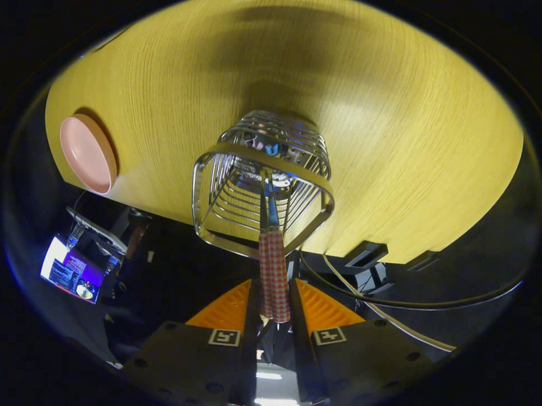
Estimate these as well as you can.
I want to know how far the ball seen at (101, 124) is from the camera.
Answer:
I don't see any ball in this image.
